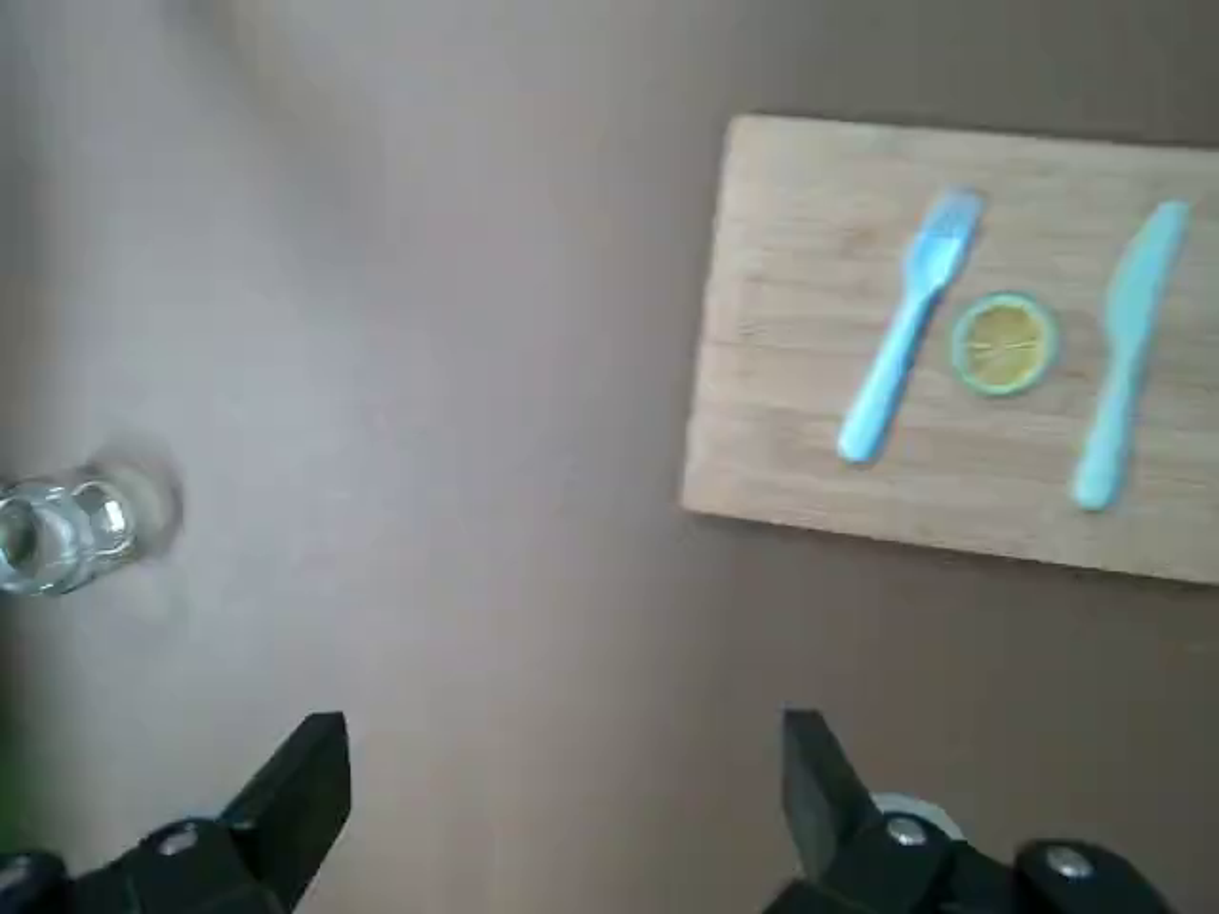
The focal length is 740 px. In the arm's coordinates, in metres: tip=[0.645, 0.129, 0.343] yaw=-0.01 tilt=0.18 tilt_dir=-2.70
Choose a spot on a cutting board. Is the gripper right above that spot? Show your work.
Cutting board: at (800, 305)
Going straight down, the gripper lands at: (682, 444)
Gap right in the image ≈ 0.072 m
Gap up in the image ≈ 0.088 m
Image right, in the arm's axes = (cos(yaw), sin(yaw)) = (cos(-0.01), sin(-0.01)) = (1.000, -0.010)
Image up, in the arm's axes = (-sin(yaw), cos(yaw)) = (0.010, 1.000)
Move = gap right × image right + gap up × image up = 0.072 × (1.000, -0.010) + 0.088 × (0.010, 1.000) = (0.073, 0.087) m
Target = tip + move = (0.645, 0.129) + (0.073, 0.087) = (0.718, 0.216) m
Length of the move = √(0.073² + 0.087²) = 0.114 m
Lined up (within 0.02 m)? 0.114 ≥ 0.02, so no
